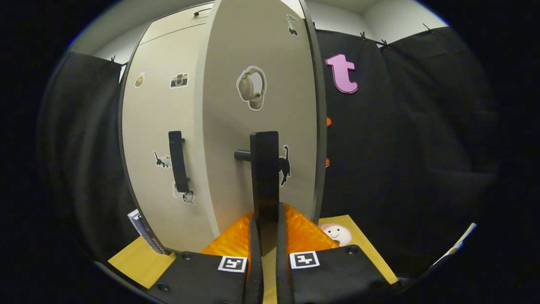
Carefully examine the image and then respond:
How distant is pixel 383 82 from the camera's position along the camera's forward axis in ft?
0.759

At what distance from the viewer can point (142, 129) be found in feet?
0.533

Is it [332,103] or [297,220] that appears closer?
[297,220]

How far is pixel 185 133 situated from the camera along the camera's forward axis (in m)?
0.162

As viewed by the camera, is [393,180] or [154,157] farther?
[393,180]

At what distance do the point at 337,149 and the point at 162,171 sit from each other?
290 mm

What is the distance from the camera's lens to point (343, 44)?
8.57 inches

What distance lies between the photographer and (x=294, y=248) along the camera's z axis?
71 millimetres

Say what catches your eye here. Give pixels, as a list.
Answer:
- small round smiling toy (336, 232)

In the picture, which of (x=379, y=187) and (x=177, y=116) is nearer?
(x=177, y=116)

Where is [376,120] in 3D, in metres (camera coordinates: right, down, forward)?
(0.206, -0.065, 0.245)

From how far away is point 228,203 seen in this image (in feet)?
0.341

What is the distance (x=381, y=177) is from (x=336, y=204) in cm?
11.5

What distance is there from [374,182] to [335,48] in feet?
1.040

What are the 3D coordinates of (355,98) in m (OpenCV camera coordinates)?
(0.160, -0.111, 0.247)

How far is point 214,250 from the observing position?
7.0 cm

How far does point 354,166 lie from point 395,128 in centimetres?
13.4

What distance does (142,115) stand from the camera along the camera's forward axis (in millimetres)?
158
